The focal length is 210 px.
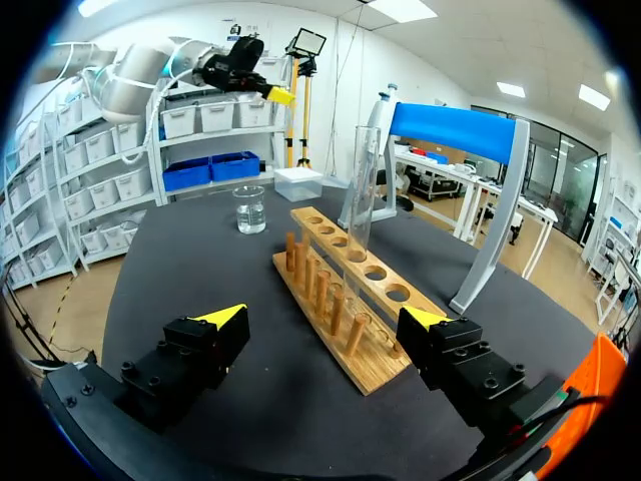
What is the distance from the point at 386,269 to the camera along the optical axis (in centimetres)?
19.2

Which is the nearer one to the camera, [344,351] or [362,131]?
[362,131]

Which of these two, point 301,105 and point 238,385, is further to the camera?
point 301,105

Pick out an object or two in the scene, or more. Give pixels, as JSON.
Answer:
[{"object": "wooden test tube rack", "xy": [346, 302]}]

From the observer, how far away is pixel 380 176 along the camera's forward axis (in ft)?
5.998

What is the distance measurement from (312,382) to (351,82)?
3037 millimetres

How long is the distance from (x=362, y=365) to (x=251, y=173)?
5.704 ft

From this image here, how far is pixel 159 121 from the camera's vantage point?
1132 millimetres

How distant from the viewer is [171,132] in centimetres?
116.8

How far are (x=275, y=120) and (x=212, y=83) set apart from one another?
6.215 ft

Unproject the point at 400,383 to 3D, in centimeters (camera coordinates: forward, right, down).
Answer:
(16.2, 7.5, 14.9)

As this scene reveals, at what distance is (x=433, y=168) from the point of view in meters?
1.665

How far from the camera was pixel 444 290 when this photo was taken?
0.282m

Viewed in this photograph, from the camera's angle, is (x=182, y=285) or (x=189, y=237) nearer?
(x=182, y=285)

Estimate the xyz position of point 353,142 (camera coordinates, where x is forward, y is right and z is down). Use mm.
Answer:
(2722, 390, -1257)

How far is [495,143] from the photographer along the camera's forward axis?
192 mm

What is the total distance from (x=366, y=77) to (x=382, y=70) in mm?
378

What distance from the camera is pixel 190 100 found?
140.5cm
